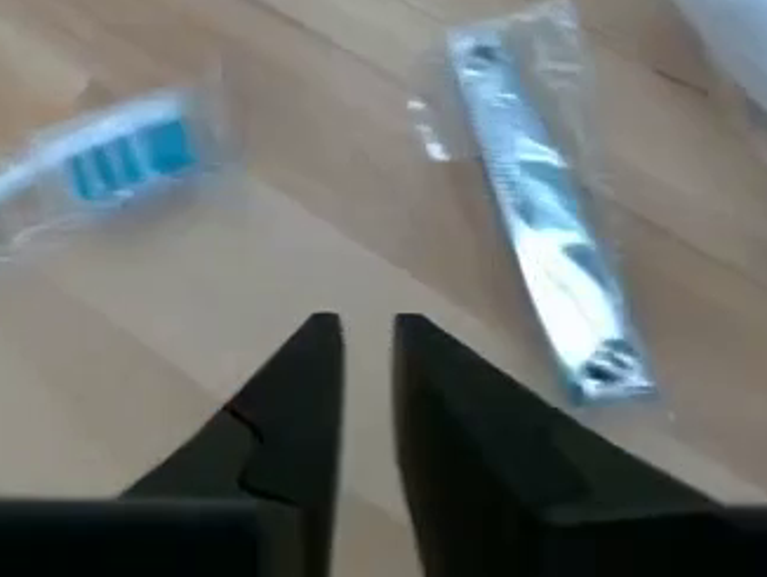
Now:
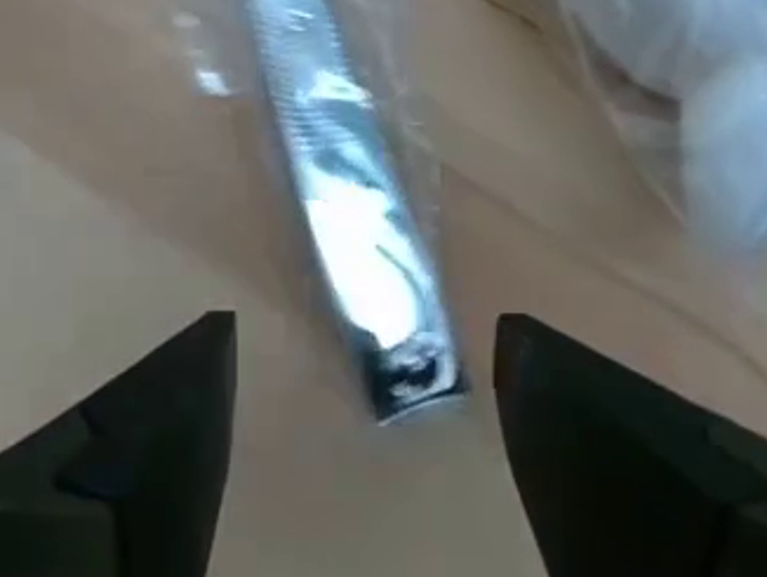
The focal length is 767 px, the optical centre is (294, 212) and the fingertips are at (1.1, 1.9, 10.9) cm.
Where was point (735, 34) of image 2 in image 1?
out of view
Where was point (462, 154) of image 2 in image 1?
[641, 199]
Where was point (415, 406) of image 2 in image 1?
[606, 397]
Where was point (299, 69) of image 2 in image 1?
[504, 137]
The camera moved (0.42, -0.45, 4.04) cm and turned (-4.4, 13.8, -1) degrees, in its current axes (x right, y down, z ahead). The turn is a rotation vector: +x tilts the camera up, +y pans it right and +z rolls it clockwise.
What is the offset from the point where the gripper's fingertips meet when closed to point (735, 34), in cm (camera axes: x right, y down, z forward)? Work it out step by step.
Same point in image 1: out of view, so can't triangulate
Depth by eye: about 10.9 cm
Right of the camera = (x - centre x) * depth / focal length = (735 - 294) * 10.9 / 767 = 6.3 cm
Down from the camera = (y - centre y) * depth / focal length = (34 - 212) * 10.9 / 767 = -2.5 cm
From the fingertips = (right, down, depth) - fingertips = (6.3, -2.5, 10.9) - (1.1, 1.9, 10.9) = (5.2, -4.4, 0.0) cm
Between the fingers? no
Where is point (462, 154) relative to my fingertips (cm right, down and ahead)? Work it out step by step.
Same point in image 1: (641, 199)
Lens distortion: small, but the parallax is too slight for a reliable depth
Depth by eye: about 12.4 cm
Right of the camera = (x - centre x) * depth / focal length = (462 - 294) * 12.4 / 767 = 2.7 cm
Down from the camera = (y - centre y) * depth / focal length = (154 - 212) * 12.4 / 767 = -0.9 cm
From the fingertips = (right, down, depth) - fingertips = (2.7, -0.9, 12.4) - (1.1, 1.9, 10.9) = (1.6, -2.8, 1.5) cm
Between the fingers? no
